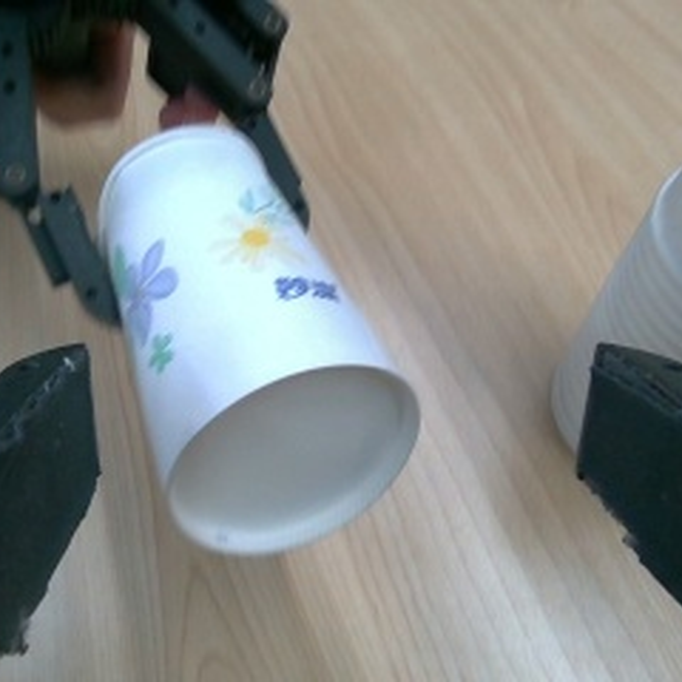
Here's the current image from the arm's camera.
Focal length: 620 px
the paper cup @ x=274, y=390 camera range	4.9 inches
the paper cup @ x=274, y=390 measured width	2.1 inches
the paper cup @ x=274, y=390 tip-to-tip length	4.2 inches
